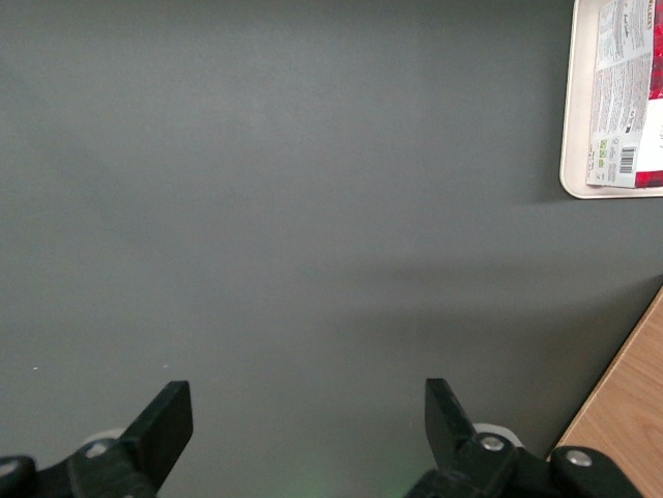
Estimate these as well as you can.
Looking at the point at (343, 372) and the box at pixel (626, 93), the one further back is the point at (343, 372).
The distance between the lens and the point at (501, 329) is 58.3 centimeters.
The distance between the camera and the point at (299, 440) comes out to 64.3 centimeters.
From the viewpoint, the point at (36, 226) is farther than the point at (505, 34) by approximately 8.5 centimeters.
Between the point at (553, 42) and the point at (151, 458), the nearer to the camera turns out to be the point at (151, 458).
